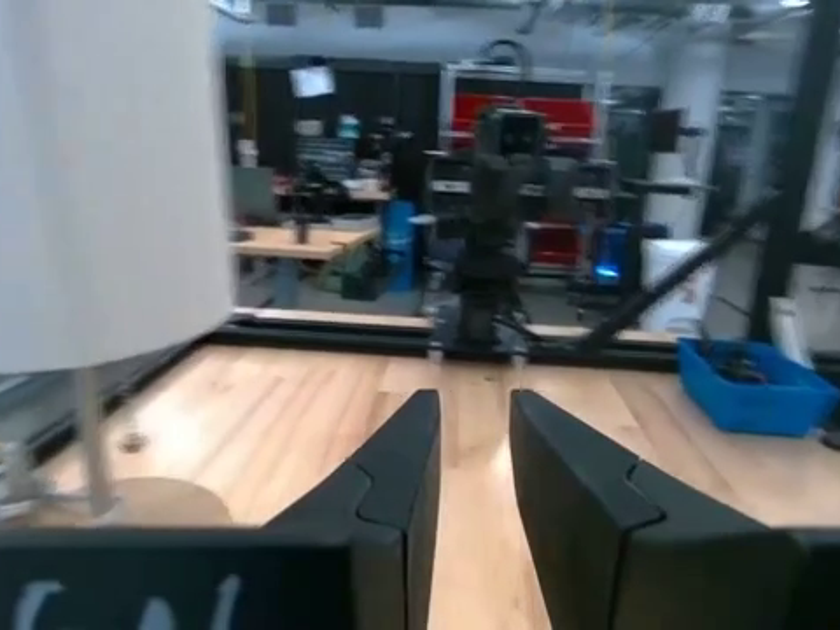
**Please give the horizontal and the vertical move that line up the jaws with the lamp @ x=37, y=175.**
155 mm to the left / 35 mm up.

